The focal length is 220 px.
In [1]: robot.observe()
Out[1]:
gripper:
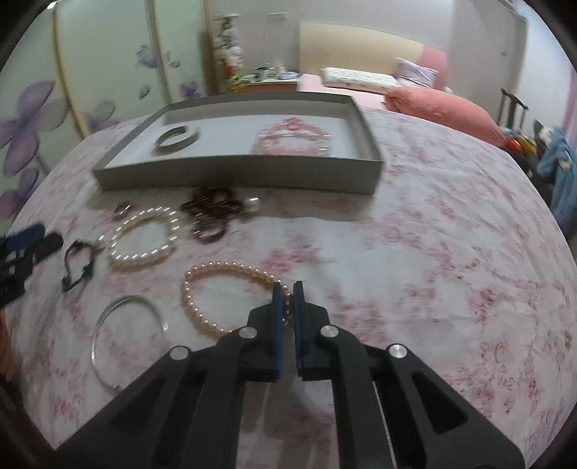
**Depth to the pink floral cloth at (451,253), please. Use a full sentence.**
From the viewpoint of this photo, the pink floral cloth at (451,253) is 5.6 inches away.

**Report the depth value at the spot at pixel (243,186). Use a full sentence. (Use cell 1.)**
The estimated depth of the spot at pixel (243,186) from the camera is 7.5 inches.

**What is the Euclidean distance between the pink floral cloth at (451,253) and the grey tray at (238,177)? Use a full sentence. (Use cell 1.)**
distance from the pink floral cloth at (451,253) to the grey tray at (238,177) is roughly 7.4 inches

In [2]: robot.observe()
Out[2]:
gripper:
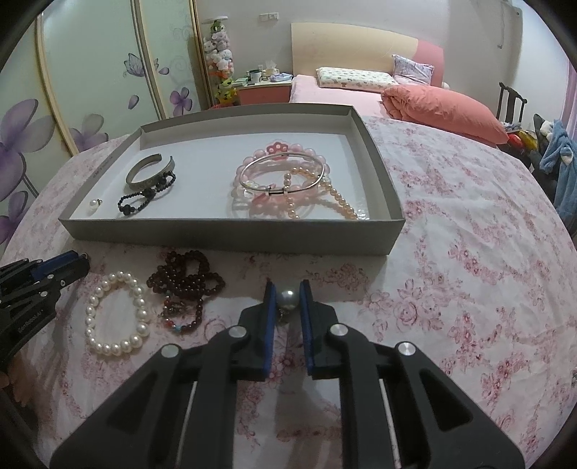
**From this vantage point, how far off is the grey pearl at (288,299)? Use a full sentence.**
Measured from the camera, the grey pearl at (288,299) is 4.6 inches away.

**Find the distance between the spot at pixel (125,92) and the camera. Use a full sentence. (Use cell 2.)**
The distance between the lens and the spot at pixel (125,92) is 32.6 inches.

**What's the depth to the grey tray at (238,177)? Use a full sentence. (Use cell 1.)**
The grey tray at (238,177) is at a depth of 7.1 inches.

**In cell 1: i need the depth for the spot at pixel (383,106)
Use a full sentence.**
Along the camera's viewing axis, the spot at pixel (383,106) is 46.0 inches out.

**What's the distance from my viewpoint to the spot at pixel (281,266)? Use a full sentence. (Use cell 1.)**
As far as I can tell, the spot at pixel (281,266) is 5.5 inches from the camera.

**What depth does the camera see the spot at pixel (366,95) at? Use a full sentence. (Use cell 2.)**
The camera's distance to the spot at pixel (366,95) comes out to 49.1 inches.

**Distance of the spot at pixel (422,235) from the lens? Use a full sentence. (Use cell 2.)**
Along the camera's viewing axis, the spot at pixel (422,235) is 5.9 inches out.

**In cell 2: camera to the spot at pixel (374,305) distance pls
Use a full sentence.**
The camera's distance to the spot at pixel (374,305) comes out to 4.7 inches.

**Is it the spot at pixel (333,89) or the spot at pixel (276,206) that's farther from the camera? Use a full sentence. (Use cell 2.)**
From the camera's viewpoint, the farther of the spot at pixel (333,89) and the spot at pixel (276,206) is the spot at pixel (333,89).

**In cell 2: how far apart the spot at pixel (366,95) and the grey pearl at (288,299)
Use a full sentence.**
The Euclidean distance from the spot at pixel (366,95) to the grey pearl at (288,299) measures 63.1 inches.

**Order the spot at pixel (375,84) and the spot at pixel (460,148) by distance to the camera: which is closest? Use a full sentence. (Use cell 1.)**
Of the spot at pixel (460,148) and the spot at pixel (375,84), the one nearer the lens is the spot at pixel (460,148).

